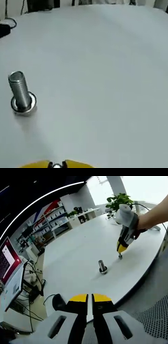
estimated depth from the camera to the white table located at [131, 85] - 263 mm
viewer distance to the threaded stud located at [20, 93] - 157 mm
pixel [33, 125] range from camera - 182 mm
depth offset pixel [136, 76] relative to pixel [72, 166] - 190 mm
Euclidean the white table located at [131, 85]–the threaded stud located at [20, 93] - 195 mm
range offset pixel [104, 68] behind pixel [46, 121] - 92 mm
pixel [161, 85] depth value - 281 mm
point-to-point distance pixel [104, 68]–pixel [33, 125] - 171 mm
